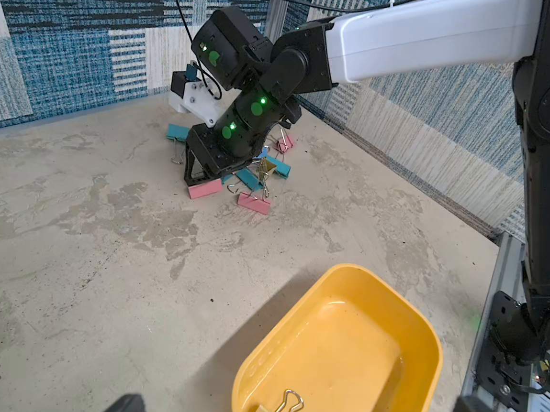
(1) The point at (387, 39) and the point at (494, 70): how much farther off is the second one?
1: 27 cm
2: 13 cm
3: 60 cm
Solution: 1
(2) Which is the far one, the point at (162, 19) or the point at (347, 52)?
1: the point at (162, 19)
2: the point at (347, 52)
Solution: 1
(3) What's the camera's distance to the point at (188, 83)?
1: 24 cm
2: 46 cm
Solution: 2
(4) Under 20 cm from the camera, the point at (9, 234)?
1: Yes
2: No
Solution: 2
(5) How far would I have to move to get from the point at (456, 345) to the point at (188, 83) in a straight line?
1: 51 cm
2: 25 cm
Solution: 1
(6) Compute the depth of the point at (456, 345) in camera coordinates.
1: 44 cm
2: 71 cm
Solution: 1
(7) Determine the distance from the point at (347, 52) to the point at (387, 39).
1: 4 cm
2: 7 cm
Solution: 1
